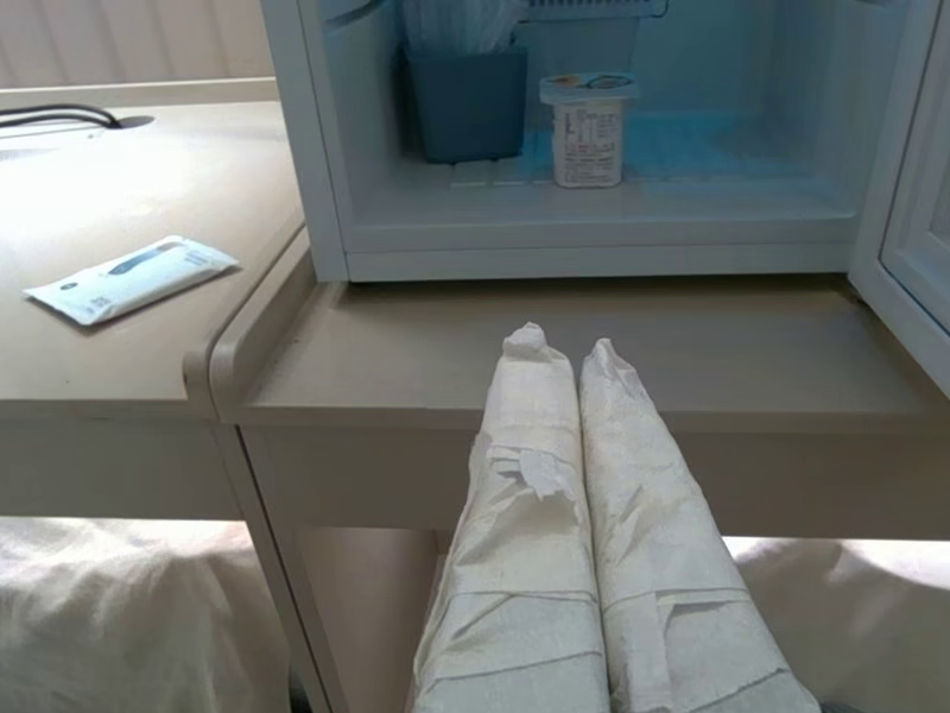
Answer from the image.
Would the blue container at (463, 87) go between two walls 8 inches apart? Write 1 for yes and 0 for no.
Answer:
1
